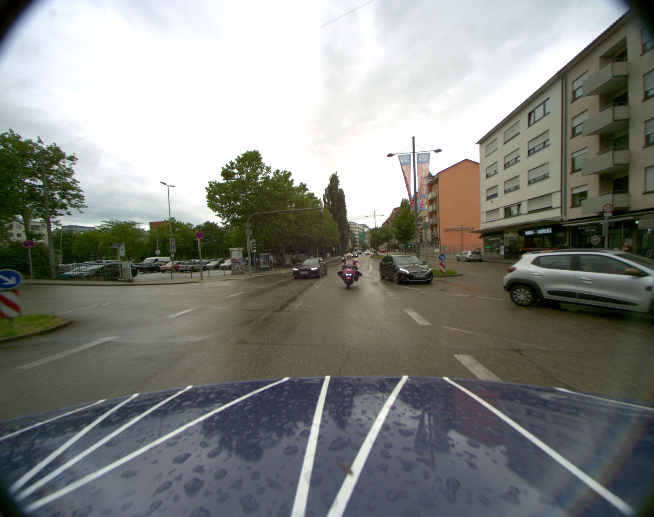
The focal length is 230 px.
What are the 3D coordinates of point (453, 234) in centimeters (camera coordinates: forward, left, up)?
(4855, -2650, 563)

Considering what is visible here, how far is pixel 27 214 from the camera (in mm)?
18790

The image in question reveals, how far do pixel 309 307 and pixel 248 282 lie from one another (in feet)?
33.8

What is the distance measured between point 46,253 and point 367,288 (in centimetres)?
2621

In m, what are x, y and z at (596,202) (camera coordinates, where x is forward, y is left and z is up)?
(16.34, -19.05, 4.19)

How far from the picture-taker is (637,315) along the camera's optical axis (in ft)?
14.6

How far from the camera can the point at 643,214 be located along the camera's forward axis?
14.3 metres

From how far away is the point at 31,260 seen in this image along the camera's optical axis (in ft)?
59.0

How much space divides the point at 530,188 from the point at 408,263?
68.6 feet

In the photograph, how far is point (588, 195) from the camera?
1782 cm

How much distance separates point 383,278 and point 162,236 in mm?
79102

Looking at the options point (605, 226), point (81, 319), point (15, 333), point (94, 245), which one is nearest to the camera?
point (15, 333)

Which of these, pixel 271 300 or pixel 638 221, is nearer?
pixel 271 300

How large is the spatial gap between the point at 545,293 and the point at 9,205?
3051 centimetres

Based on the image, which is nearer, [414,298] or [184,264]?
[414,298]

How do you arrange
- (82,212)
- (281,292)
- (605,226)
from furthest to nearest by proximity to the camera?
(82,212) > (605,226) > (281,292)

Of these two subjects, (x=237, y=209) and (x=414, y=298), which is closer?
(x=414, y=298)

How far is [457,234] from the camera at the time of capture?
48.5m

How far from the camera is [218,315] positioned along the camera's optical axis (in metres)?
7.00

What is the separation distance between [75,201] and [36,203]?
385cm

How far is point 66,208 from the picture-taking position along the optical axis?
2139cm

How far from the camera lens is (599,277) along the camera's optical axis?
5498mm

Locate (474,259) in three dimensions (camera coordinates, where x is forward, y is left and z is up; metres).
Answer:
(27.76, -17.64, 0.16)
